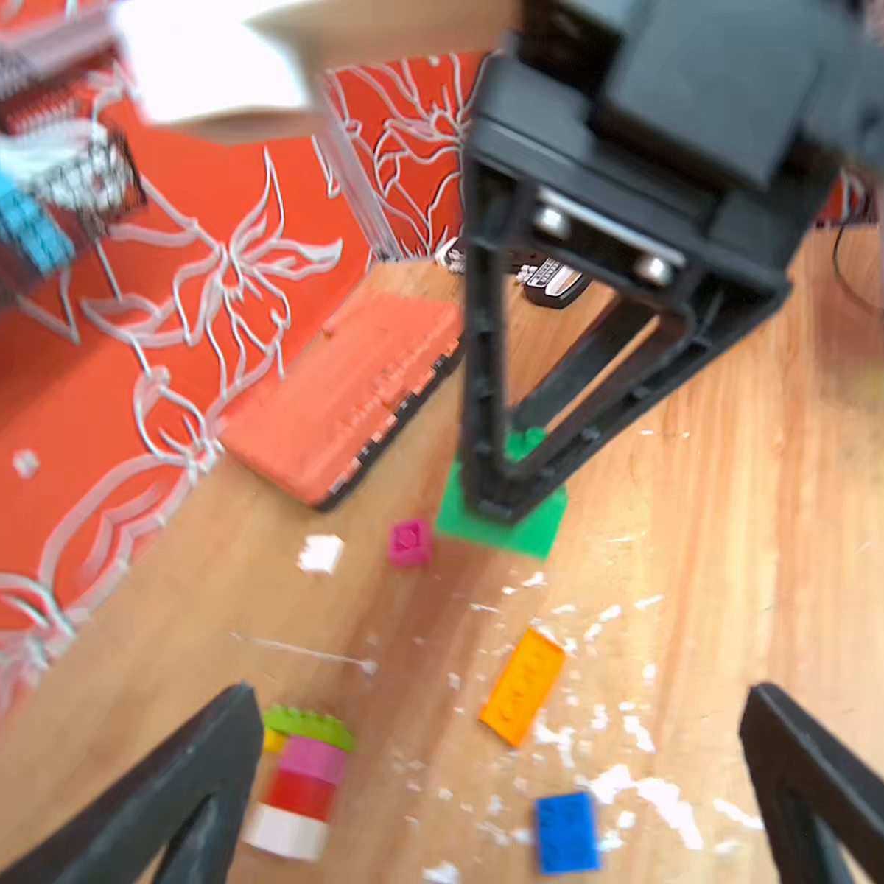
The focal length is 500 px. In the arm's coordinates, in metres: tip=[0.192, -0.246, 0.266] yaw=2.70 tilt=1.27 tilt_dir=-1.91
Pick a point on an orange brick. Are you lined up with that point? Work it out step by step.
Orange brick: at (535, 664)
Spot straight below the gripper: (643, 865)
Gap right in the image ≈ -0.052 m
Gap up in the image ≈ 0.104 m
Image right, in the arm's axes = (cos(yaw), sin(yaw)) = (cos(2.70), sin(2.70)) = (-0.904, 0.427)
Image up, in the arm's axes = (-sin(yaw), cos(yaw)) = (-0.427, -0.904)
Move = gap right × image right + gap up × image up = -0.052 × (-0.904, 0.427) + 0.104 × (-0.427, -0.904) = (0.003, -0.116) m
New position = tip + move = (0.192, -0.246) + (0.003, -0.116) = (0.195, -0.362) m
Distance to move = √(0.003² + (-0.116)²) = 0.116 m
Lined up (within 0.02 m)? 0.116 ≥ 0.02, so no
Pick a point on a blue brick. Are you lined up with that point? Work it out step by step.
Blue brick: at (564, 815)
Spot straight below the gripper: (643, 865)
Gap right in the image ≈ -0.039 m
Gap up in the image ≈ 0.022 m
Image right, in the arm's axes = (cos(yaw), sin(yaw)) = (cos(2.70), sin(2.70)) = (-0.904, 0.427)
Image up, in the arm's axes = (-sin(yaw), cos(yaw)) = (-0.427, -0.904)
Move = gap right × image right + gap up × image up = -0.039 × (-0.904, 0.427) + 0.022 × (-0.427, -0.904) = (0.026, -0.037) m
New position = tip + move = (0.192, -0.246) + (0.026, -0.037) = (0.218, -0.283) m
Distance to move = √(0.026² + (-0.037)²) = 0.045 m
Lined up (within 0.02 m)? 0.045 ≥ 0.02, so no
